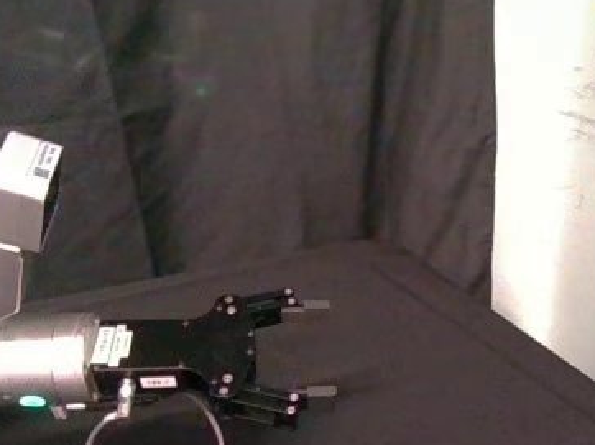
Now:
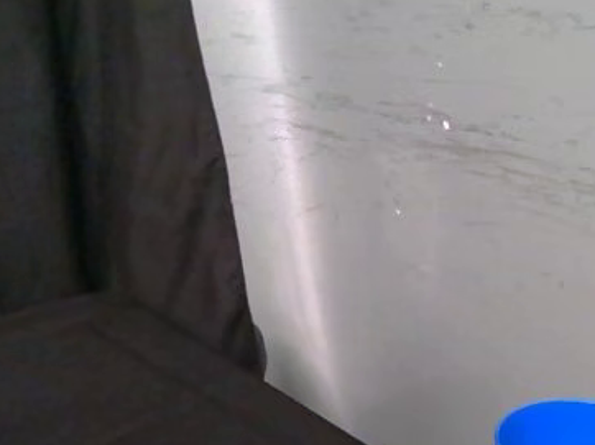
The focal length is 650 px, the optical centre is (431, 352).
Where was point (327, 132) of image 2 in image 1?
[590, 120]
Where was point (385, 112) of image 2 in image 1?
out of view
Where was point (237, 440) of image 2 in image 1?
[500, 372]
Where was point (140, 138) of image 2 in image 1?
[430, 113]
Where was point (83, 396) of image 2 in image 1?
[374, 319]
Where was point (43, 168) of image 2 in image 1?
[356, 131]
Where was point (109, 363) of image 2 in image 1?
[391, 297]
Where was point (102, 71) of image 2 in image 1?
[411, 54]
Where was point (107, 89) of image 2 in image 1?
[412, 69]
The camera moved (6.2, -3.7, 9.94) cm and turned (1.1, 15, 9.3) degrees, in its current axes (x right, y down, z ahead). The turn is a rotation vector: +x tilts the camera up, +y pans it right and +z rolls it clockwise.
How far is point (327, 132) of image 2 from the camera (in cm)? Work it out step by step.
In image 1: (590, 120)
Lens distortion: small
Corrected for the turn = (590, 120) rotated by (-1.1, -15, -9.3) degrees = (380, 130)
Disparity in x = 380 - 327 = 53 px
Pixels from centre = 380 - 431 = -51 px
Depth = (focal length * move right - pixels from centre * move ahead) / disparity = (650 * 6.2 - (-51) * 9.94) / 53 = (4030 - (-506.94)) / 53 = 4536.94 / 53 = 85.6 cm
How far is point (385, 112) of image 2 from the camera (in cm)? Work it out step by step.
In image 1: out of view, so can't triangulate
Estimated depth: about 75.6 cm
